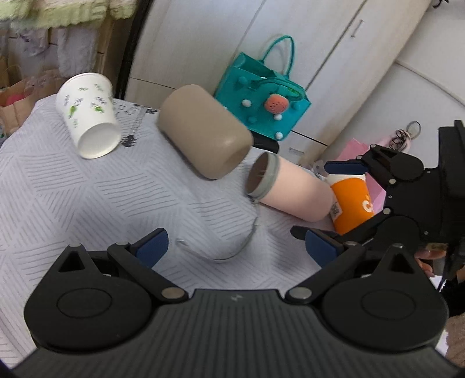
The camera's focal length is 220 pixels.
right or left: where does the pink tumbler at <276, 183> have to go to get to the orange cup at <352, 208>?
right
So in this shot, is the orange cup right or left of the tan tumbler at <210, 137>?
right
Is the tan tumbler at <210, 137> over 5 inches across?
no
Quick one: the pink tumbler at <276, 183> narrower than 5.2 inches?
yes
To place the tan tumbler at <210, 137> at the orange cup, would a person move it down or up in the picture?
down
